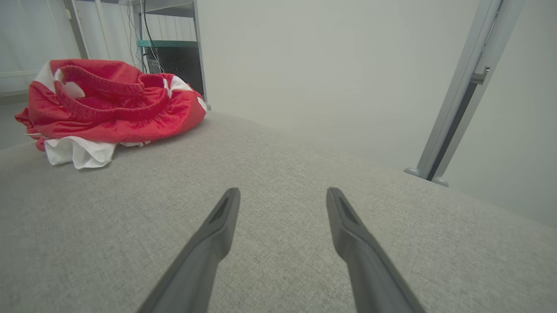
- What's farther from the viewpoint: point column 135, row 22 or the garment @ column 108, row 101?
- Point column 135, row 22.
- is point column 109, row 14 more distant from the lens than point column 289, row 207
(Y/N)
- Y.
- So how far is point column 180, row 38 from the garment @ column 108, row 101?
- 3041 mm.
- Of point column 494, row 185 and point column 180, row 38, which is a longer way from the camera?
- Point column 180, row 38.
- Estimate the camera's range to point column 371, row 298.
- 59 mm.
- From the camera, how far is point column 404, row 85?
- 545 mm.
